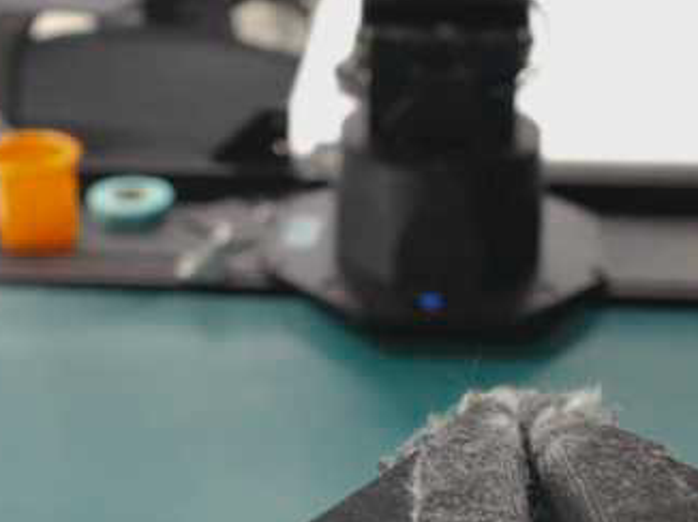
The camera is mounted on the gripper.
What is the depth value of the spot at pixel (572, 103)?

About 1165mm from the camera.

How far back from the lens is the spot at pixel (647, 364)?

754mm.

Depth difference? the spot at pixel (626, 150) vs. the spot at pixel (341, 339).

The spot at pixel (626, 150) sits 297mm further back.

